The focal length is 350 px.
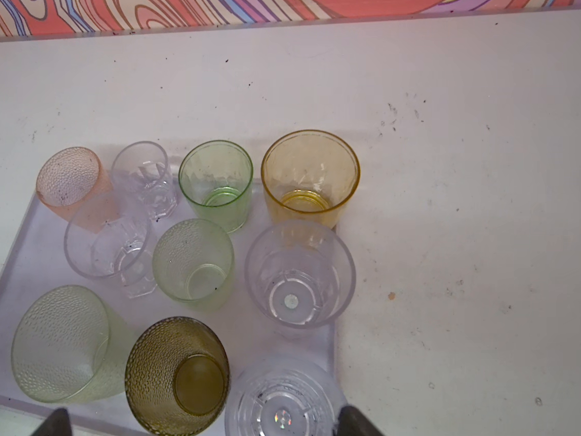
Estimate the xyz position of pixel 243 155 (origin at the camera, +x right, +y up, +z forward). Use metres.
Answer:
(-0.048, 0.057, 0.340)

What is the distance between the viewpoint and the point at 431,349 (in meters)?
0.351

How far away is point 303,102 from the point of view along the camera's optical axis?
480mm

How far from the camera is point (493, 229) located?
40.9cm

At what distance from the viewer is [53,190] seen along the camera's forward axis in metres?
0.324

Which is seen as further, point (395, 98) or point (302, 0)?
point (302, 0)

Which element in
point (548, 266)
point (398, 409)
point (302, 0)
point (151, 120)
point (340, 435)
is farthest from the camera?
point (302, 0)

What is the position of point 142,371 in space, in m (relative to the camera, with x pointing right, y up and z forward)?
(-0.115, -0.113, 0.248)

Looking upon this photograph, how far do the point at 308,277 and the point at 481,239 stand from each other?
0.573 ft

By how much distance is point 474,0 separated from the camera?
57.4 cm

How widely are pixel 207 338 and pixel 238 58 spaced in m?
0.399

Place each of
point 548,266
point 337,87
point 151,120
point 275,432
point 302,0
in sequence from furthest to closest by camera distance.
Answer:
1. point 302,0
2. point 337,87
3. point 151,120
4. point 548,266
5. point 275,432

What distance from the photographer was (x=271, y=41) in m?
0.531

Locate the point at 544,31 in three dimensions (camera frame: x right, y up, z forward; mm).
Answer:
(302, 217, 539)

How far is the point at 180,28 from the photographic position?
1.832ft

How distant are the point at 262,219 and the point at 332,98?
0.189 m

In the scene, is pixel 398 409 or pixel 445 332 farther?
pixel 445 332

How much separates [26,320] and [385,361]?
30.9cm

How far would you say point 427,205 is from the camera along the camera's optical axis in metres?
0.418

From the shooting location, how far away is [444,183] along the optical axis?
0.431 m

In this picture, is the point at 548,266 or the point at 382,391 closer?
the point at 382,391

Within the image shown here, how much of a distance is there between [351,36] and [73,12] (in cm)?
46.6

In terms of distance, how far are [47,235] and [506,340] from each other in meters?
0.490
